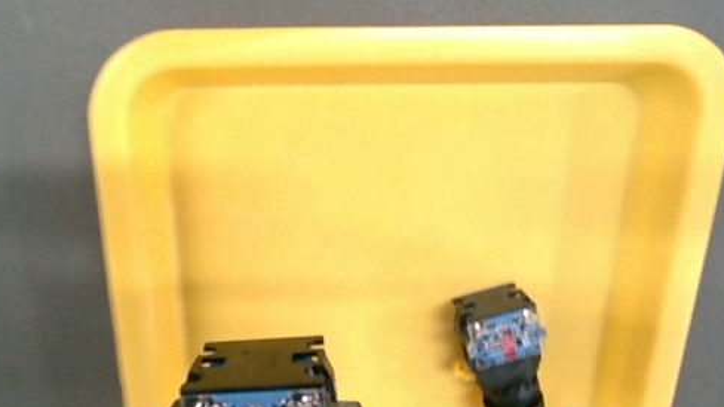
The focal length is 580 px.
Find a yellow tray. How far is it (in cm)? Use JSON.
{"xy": [303, 180], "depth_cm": 26.8}
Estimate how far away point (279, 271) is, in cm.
28.2
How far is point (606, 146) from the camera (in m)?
0.265
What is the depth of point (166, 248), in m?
0.270
